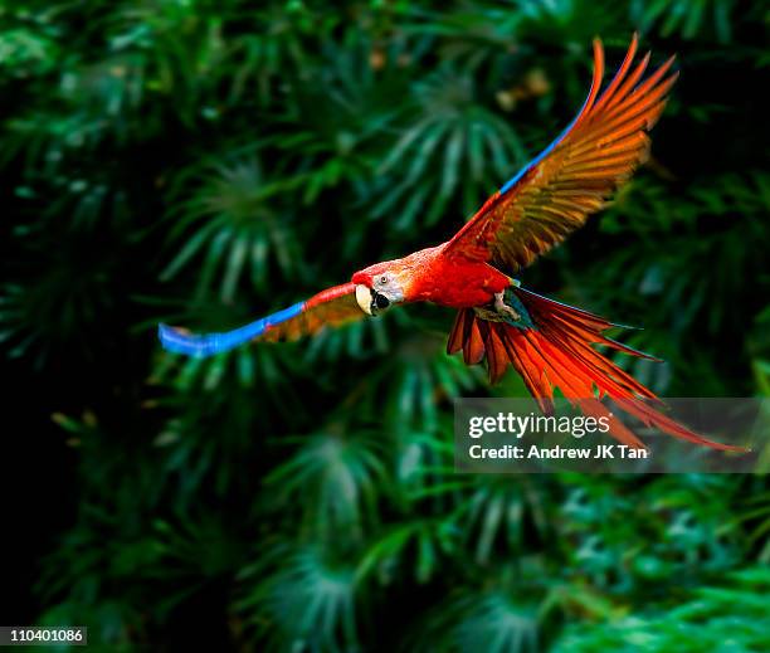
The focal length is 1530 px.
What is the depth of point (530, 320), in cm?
232.4
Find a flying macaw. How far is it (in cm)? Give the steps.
Position in the image: (511, 251)
Edge pixels: (174, 351), (672, 84)
Apparent span = sqrt((672 - 174)^2 + (351 - 84)^2) = 565 px
True span ≈ 82.0 cm
Distance = focal length * true span / apparent span = 1530 * 82.0 / 565 = 222.1 cm
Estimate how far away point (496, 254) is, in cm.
222.7
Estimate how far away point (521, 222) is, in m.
2.213
